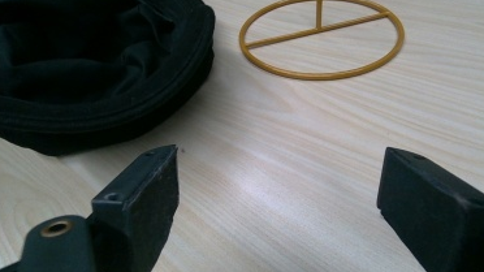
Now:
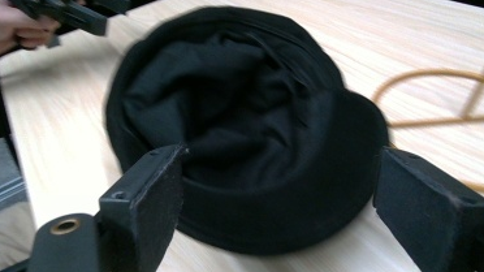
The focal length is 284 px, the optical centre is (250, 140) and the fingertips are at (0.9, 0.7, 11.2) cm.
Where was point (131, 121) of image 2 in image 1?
out of view
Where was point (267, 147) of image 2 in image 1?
[126, 73]
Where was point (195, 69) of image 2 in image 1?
out of view
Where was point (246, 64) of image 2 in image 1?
out of view
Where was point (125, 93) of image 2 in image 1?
out of view
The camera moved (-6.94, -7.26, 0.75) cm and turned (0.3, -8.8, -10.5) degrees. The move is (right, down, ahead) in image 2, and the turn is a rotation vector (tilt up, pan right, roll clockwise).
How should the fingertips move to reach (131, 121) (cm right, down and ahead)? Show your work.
Same point in image 1: out of view, so can't triangulate
Depth by eye ≈ 20.7 cm
Right of the camera = (x − centre x) × depth / focal length = (131 − 250) × 20.7 / 284 = -8.7 cm
Down from the camera = (y − centre y) × depth / focal length = (121 − 140) × 20.7 / 284 = -1.4 cm
Offset = (right, down, depth) − fingertips = (-8.7, -1.4, 20.7) − (0.9, 0.7, 11.2) = (-9.6, -2.1, 9.5) cm
If I closed now, would that point be between the fingertips? no
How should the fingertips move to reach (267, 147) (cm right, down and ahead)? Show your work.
Same point in image 1: (126, 73)
Lens distortion: small
Corrected for the turn = (126, 73) rotated by (-0.3, 8.8, 10.5) degrees = (188, 61)
Disparity in y = 61 − 147 = -86 px
Pixels from centre = 61 − 140 = -79 px
Depth = (focal length × move down − pixels from centre × move ahead) / disparity = (284 × (-7.26) − (-79) × 0.75) / (-86) = (-2061.84 − (-59.25)) / (-86) = -2002.59 / (-86) = 23.3 cm
Right of the camera = (x − centre x) × depth / focal length = (267 − 250) × 23.3 / 284 = 1.4 cm
Down from the camera = (y − centre y) × depth / focal length = (147 − 140) × 23.3 / 284 = 0.6 cm
Offset = (right, down, depth) − fingertips = (1.4, 0.6, 23.3) − (0.9, 0.7, 11.2) = (0.5, -0.1, 12.1) cm
If I closed now, would that point be between the fingertips? no
